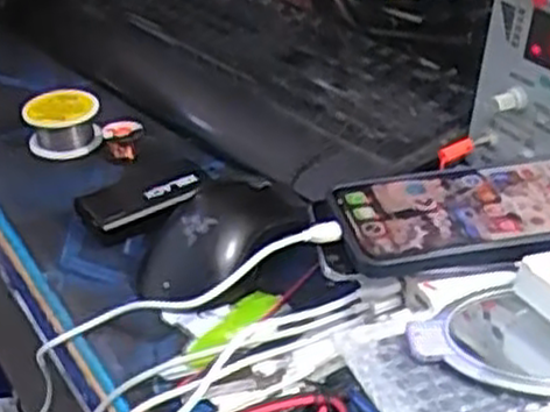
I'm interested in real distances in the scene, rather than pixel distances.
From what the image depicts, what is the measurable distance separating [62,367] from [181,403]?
12.0cm

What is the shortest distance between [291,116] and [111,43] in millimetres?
267

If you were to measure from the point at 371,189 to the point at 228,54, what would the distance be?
29.3 cm

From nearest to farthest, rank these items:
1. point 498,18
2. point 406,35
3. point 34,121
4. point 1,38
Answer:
point 498,18 < point 34,121 < point 406,35 < point 1,38

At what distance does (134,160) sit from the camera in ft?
2.130

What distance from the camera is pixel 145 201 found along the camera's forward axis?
564 mm

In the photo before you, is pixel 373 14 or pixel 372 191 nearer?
pixel 372 191

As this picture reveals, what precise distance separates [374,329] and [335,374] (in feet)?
0.136

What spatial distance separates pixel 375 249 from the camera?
45.6 cm

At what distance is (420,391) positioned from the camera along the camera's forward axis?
396 millimetres

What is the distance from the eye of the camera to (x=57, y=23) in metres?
0.867

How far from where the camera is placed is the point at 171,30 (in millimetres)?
768

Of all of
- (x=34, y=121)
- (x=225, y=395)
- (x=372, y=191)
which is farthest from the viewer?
(x=34, y=121)

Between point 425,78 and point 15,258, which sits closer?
point 15,258

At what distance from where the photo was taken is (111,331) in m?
0.494

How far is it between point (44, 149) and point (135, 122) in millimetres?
74

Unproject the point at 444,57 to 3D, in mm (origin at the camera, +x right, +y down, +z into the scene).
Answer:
(141, -123, 730)

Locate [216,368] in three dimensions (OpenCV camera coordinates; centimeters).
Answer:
(-3.1, 8.5, 45.2)

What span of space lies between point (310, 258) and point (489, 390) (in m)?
0.159

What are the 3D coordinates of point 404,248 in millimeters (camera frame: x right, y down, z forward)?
(68, 22, 458)

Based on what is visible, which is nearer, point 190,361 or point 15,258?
point 190,361

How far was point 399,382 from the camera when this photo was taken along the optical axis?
40.2cm

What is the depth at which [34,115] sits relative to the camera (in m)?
0.649
